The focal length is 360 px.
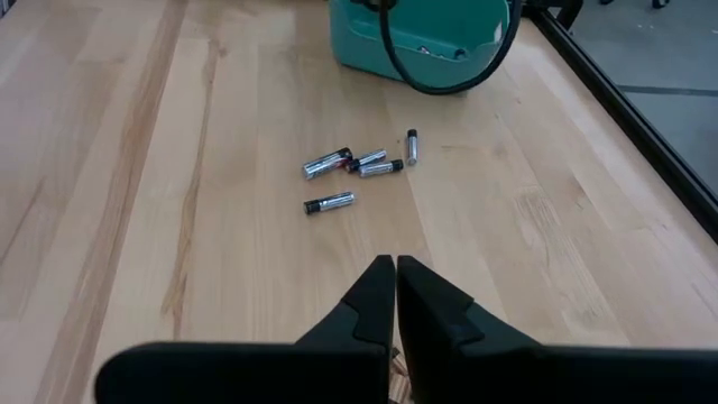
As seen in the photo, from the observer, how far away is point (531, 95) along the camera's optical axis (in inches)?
18.43

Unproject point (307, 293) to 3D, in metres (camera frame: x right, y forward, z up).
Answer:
(-0.039, 0.265, -0.064)

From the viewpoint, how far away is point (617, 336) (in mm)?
280

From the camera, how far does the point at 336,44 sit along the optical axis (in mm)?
417

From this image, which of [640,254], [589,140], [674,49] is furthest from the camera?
[674,49]

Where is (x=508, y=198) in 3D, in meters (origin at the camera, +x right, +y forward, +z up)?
(0.143, 0.352, 0.007)

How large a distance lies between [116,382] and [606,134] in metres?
0.53

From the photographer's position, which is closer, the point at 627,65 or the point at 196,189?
the point at 196,189

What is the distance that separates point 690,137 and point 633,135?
91.92 inches

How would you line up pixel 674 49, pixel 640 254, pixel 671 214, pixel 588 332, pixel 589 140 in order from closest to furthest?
pixel 588 332 < pixel 640 254 < pixel 671 214 < pixel 589 140 < pixel 674 49

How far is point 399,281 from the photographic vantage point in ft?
0.29

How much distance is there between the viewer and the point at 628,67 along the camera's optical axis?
8.334 feet

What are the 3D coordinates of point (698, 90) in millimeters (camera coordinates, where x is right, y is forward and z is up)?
(2315, 2479, 789)

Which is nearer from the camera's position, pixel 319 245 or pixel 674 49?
pixel 319 245

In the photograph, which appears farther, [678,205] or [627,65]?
[627,65]

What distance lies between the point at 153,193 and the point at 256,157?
0.297ft

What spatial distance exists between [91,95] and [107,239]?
177 millimetres

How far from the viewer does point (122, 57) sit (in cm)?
39.6

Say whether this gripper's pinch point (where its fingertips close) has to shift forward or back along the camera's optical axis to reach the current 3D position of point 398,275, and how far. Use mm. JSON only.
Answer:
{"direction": "back", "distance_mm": 19}

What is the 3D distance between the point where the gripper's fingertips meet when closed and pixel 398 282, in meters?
0.02

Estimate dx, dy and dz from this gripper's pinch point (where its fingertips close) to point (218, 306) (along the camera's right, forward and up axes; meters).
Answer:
(-0.110, 0.140, -0.052)

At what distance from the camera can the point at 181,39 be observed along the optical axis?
43.1cm

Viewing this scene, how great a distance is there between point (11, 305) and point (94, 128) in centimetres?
16.7

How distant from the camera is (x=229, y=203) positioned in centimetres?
30.2

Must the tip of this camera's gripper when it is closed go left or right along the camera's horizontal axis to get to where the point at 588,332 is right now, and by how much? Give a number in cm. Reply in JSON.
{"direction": "right", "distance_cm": 16.5}

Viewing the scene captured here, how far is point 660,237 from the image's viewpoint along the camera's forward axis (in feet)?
1.15

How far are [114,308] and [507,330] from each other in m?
0.26
